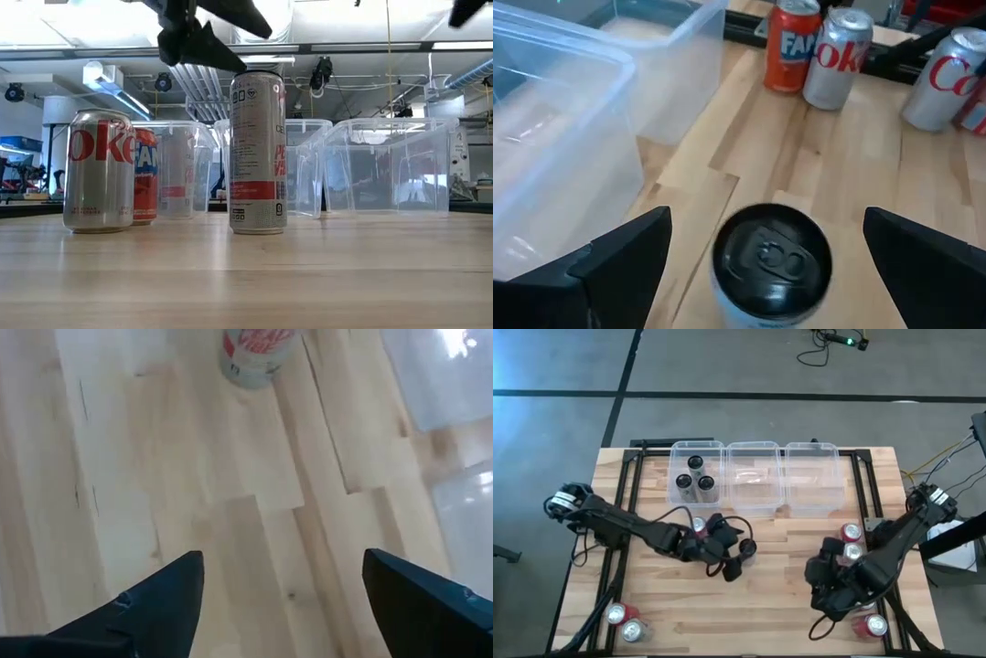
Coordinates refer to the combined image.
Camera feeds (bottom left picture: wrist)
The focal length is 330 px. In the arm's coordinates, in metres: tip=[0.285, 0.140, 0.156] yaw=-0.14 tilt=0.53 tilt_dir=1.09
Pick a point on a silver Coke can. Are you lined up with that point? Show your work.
Silver Coke can: pixel (254, 352)
Where the gripper would land: (232, 560)
Error right in the image ≈ 0.011 m
Error up in the image ≈ 0.169 m
Image right, in the arm's axes = (cos(yaw), sin(yaw)) = (cos(-0.14), sin(-0.14)) = (0.990, -0.140)
Image up, in the arm's axes = (-sin(yaw), cos(yaw)) = (0.140, 0.990)
Move = error right * image right + error up * image up = 0.011 * (0.990, -0.140) + 0.169 * (0.140, 0.990) = (0.035, 0.166) m
Goal = tip + move = (0.285, 0.140) + (0.035, 0.166) = (0.320, 0.306) m
Distance to move = sqrt(0.035^2 + 0.166^2) = 0.170 m
Lined up (within 0.02 m)? 0.170 >= 0.02, so no
